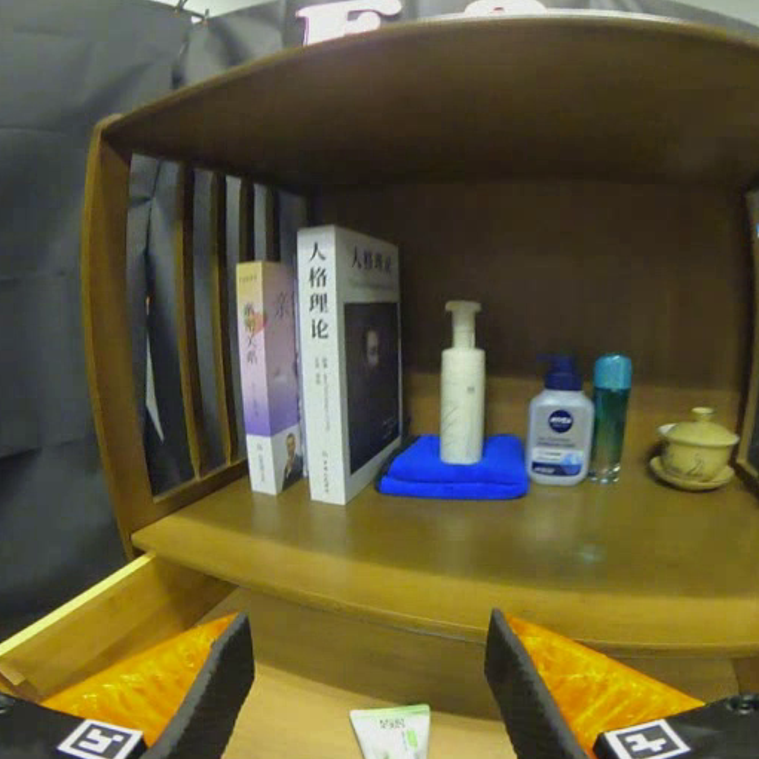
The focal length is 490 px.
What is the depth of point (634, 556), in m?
0.304
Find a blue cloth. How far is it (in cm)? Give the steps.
Location: (419, 474)
Edges: (388, 467), (525, 467)
Apparent span = 525 - 388 = 137 px
Physical span ≈ 12.7 cm
Depth = focal length · physical span / apparent span = 490 · 12.7 / 137 = 45.4 cm
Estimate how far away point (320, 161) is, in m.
0.426
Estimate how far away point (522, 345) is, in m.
0.532
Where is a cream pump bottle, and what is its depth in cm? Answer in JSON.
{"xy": [465, 363], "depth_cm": 46.2}
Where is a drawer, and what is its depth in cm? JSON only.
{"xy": [340, 660], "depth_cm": 35.0}
